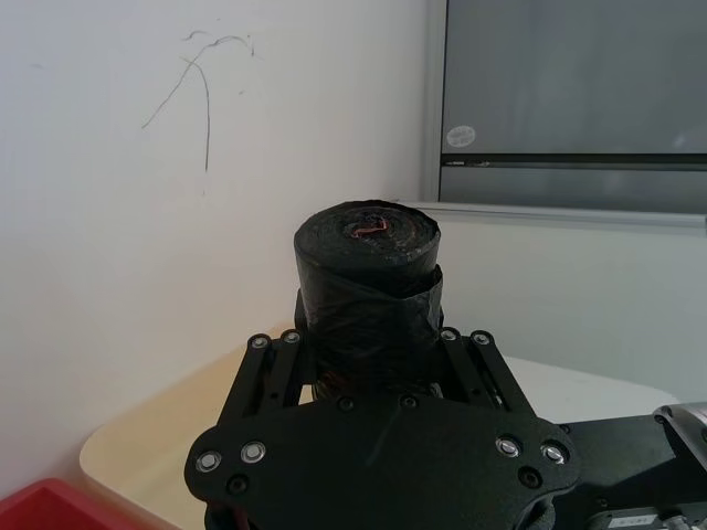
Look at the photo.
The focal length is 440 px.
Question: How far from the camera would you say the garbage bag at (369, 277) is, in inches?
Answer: 5.0

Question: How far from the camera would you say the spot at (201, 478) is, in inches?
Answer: 4.0

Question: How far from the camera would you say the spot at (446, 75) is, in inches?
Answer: 42.1

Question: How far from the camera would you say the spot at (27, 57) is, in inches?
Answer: 12.1

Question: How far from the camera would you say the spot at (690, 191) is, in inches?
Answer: 35.7

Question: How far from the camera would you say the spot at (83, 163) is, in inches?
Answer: 14.0

